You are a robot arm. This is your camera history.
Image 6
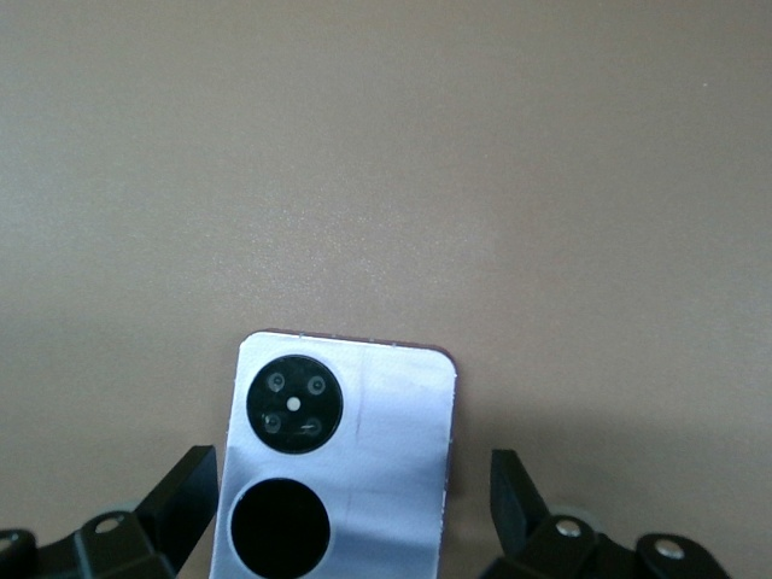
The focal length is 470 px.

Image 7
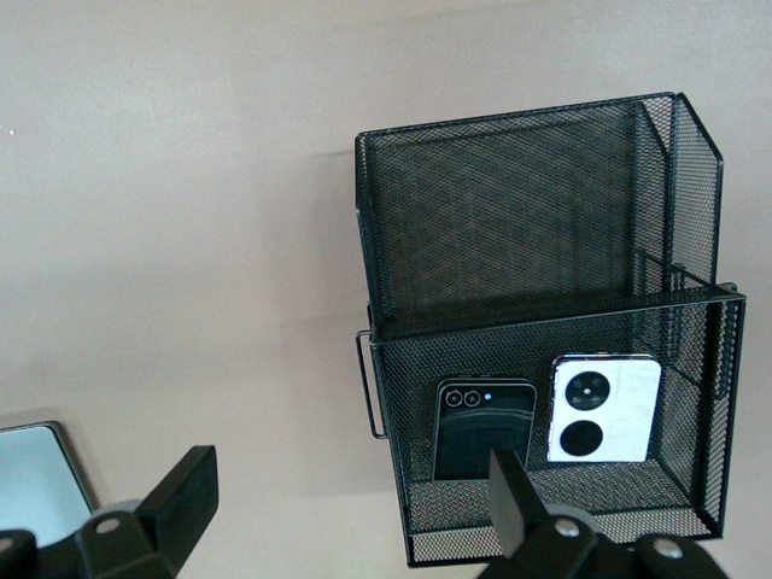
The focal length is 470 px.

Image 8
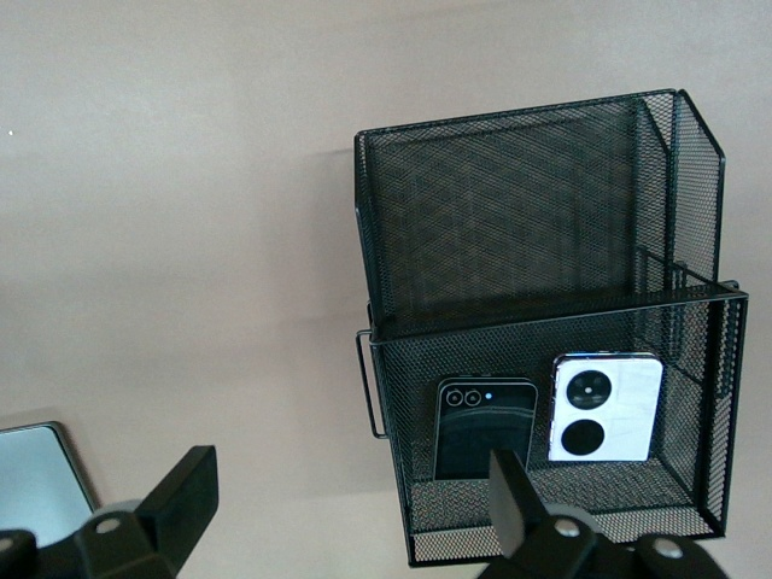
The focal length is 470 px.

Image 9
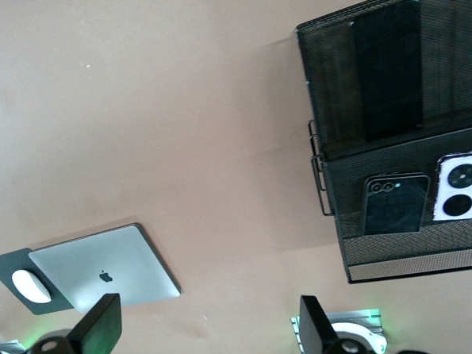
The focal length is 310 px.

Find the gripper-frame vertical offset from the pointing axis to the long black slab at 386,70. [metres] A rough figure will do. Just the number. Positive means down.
-0.18
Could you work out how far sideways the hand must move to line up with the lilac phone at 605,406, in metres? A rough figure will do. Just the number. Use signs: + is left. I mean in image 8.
-0.17
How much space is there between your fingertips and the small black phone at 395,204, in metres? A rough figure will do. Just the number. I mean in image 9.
0.30
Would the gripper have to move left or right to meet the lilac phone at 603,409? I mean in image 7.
right
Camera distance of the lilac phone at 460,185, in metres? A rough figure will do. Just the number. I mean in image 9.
0.35
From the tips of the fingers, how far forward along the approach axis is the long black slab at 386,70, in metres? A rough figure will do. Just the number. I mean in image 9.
0.23
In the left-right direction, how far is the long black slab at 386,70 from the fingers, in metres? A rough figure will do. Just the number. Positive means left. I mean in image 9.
-0.20
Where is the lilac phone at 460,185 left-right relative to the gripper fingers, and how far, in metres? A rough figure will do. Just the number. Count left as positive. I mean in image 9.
-0.28
